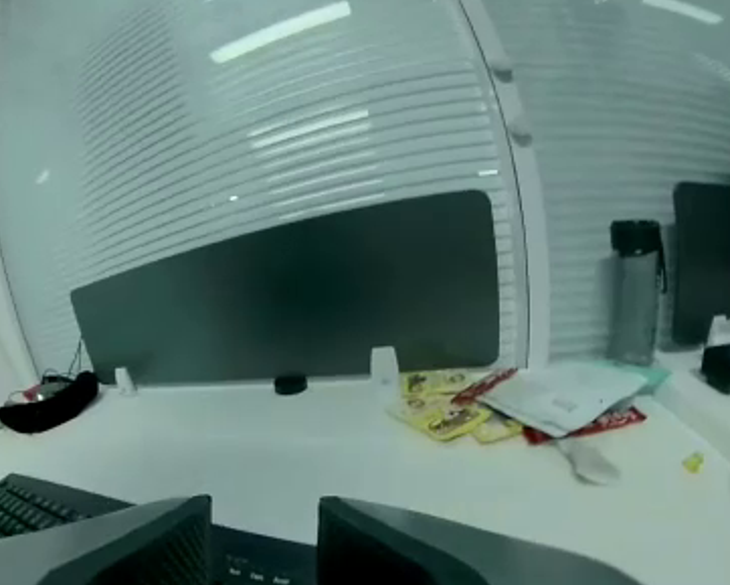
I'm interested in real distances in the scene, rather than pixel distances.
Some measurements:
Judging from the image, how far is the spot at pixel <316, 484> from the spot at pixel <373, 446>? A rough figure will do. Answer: 8 cm
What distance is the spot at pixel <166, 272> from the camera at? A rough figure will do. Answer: 44 cm
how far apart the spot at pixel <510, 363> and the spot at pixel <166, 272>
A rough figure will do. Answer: 56 cm
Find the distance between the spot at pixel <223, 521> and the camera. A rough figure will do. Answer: 19 cm
